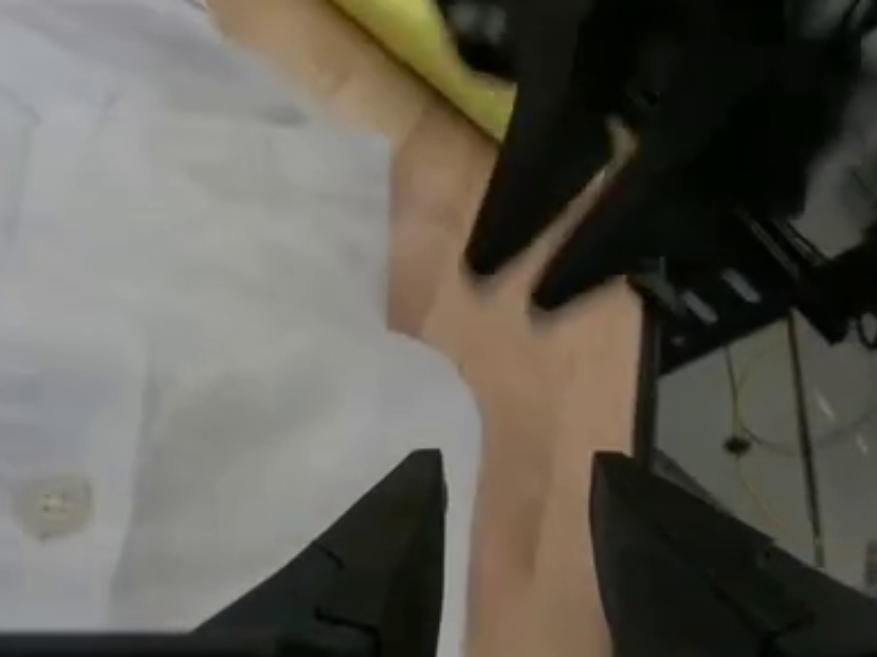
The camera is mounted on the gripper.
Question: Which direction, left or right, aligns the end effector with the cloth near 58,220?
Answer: Left.

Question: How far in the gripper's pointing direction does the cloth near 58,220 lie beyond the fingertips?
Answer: About 6.0 inches.

